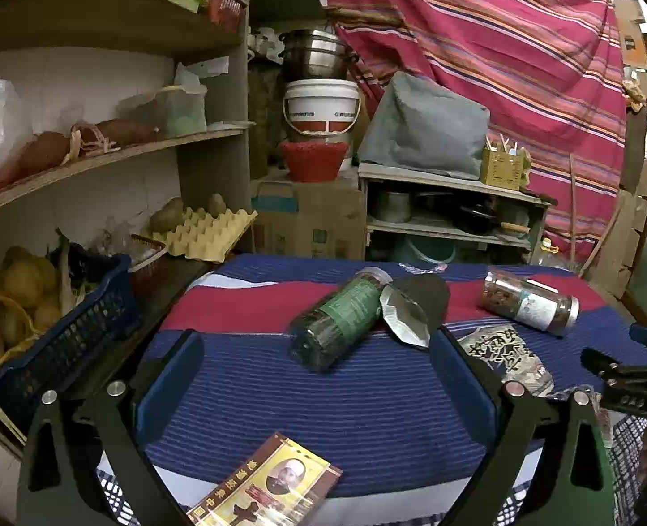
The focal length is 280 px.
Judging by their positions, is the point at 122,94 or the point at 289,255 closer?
the point at 122,94

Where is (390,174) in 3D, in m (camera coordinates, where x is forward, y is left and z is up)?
(0.888, -0.228, 0.300)

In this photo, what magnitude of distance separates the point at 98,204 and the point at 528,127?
1714mm

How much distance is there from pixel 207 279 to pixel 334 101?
858mm

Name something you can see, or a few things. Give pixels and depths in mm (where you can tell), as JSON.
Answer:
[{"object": "yellow box", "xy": [266, 493]}, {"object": "striped cloth", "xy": [314, 408], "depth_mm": 219}, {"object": "green bottle", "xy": [337, 318], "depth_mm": 253}, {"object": "foil pouch", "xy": [413, 308], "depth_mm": 271}]

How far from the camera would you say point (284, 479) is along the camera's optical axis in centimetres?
14.2

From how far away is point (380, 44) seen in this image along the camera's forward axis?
3.042 feet

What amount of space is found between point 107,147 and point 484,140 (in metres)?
1.090

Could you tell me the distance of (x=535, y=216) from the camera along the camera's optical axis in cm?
83.1

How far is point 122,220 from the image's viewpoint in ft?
1.889

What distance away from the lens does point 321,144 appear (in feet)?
2.744

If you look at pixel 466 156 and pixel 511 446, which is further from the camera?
pixel 466 156

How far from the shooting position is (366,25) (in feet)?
2.991

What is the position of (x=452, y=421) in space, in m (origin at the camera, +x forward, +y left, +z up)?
(0.197, -0.115, -0.141)

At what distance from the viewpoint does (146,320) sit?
42.8cm

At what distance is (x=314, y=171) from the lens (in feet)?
2.813

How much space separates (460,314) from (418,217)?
808 mm

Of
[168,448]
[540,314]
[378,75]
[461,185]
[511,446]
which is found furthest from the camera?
[378,75]
